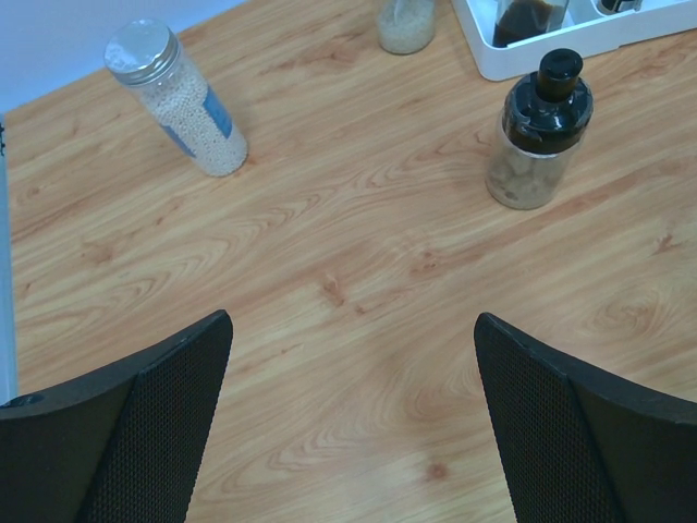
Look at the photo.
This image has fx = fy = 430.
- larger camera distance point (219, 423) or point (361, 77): Point (361, 77)
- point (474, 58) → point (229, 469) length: 0.463 metres
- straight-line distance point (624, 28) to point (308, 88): 0.318 metres
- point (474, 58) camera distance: 0.450 metres
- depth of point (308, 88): 0.476 metres
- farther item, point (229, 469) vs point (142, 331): Point (142, 331)
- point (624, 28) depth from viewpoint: 0.397 metres
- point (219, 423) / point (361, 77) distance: 0.379 metres
